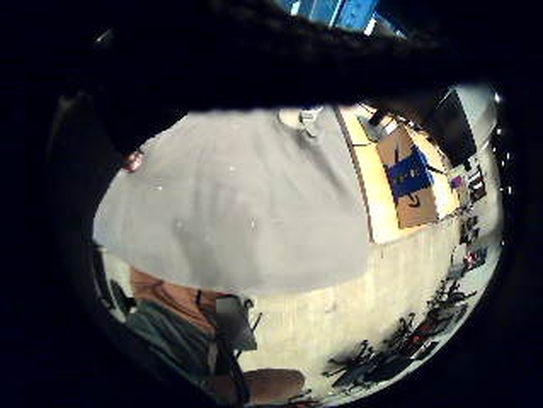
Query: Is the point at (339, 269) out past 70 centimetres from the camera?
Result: No
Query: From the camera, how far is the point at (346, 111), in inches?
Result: 18.5 inches
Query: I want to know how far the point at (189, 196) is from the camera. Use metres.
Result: 0.266 metres
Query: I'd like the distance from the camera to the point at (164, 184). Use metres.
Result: 0.261 metres
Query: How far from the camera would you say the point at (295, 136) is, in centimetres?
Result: 34.0 centimetres
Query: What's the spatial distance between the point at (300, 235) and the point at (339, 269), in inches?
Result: 5.0 inches
